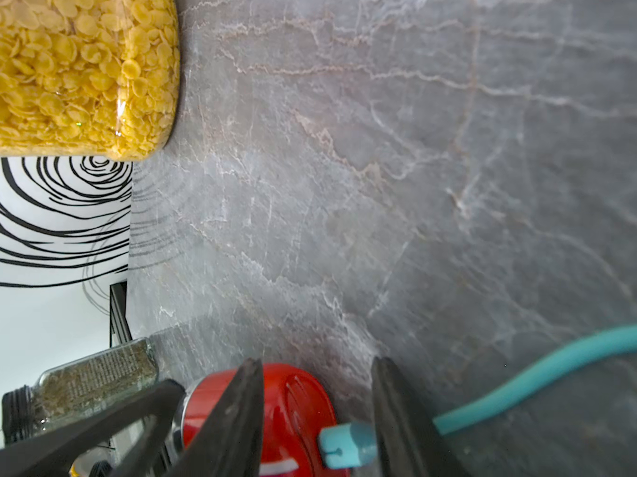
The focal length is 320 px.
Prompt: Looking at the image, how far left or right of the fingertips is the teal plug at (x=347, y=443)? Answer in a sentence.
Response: It comes to 9 millimetres right.

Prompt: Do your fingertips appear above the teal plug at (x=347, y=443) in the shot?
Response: Yes.

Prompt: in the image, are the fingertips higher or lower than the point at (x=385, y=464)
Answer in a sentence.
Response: In the image, the fingertips appear higher than the point at (x=385, y=464).

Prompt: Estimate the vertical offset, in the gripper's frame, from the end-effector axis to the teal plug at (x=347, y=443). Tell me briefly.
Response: A correction of 24 millimetres down.

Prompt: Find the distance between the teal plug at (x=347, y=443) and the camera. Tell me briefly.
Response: Close to 101 millimetres.

